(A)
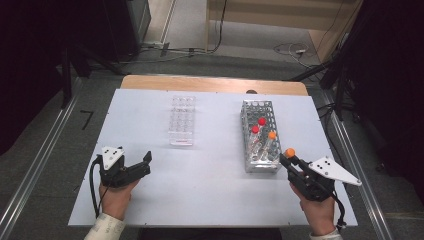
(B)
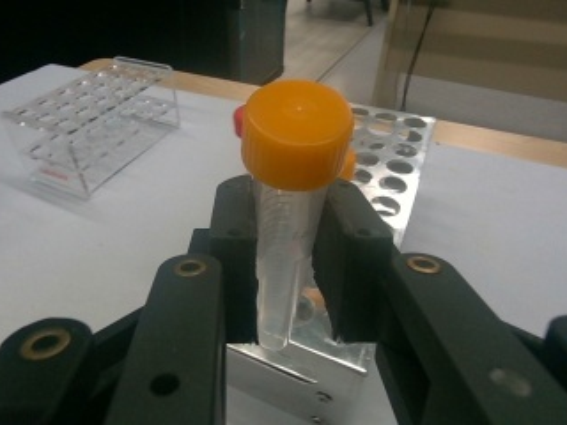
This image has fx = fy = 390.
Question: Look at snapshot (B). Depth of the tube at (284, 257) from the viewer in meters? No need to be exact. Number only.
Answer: 0.09

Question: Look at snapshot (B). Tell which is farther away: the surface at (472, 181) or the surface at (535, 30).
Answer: surface at (535, 30)

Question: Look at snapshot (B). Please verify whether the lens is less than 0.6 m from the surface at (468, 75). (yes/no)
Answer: no

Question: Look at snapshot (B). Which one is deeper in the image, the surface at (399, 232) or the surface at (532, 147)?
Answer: surface at (532, 147)

